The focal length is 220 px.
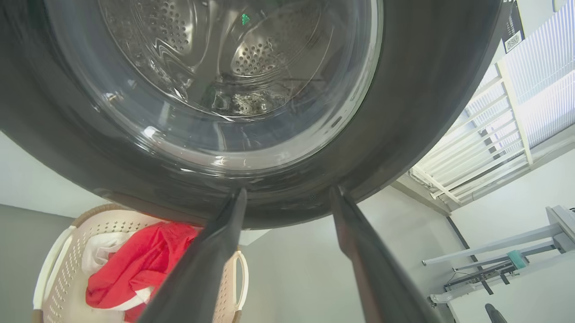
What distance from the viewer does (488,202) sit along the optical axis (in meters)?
1.976

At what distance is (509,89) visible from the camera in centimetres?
133.1

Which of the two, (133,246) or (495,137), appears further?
(495,137)

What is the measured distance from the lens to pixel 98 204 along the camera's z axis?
0.394 m

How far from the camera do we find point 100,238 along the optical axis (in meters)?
0.402

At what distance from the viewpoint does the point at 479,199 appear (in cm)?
203.3

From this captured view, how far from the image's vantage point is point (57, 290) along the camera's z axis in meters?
0.311

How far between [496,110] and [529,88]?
0.699ft

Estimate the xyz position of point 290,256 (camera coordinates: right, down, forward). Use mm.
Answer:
(7, 311, 808)

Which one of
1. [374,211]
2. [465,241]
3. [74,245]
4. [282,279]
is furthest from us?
[465,241]

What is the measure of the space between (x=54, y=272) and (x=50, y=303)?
43 millimetres

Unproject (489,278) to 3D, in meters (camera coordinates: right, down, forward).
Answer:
(1.134, 0.598, 1.192)

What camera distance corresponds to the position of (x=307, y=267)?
83.2 cm

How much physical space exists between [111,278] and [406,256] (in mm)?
1431

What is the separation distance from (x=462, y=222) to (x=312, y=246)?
6.520ft

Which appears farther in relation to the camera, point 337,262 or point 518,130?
point 518,130

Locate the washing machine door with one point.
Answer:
[404,112]

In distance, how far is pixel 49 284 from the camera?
293 millimetres
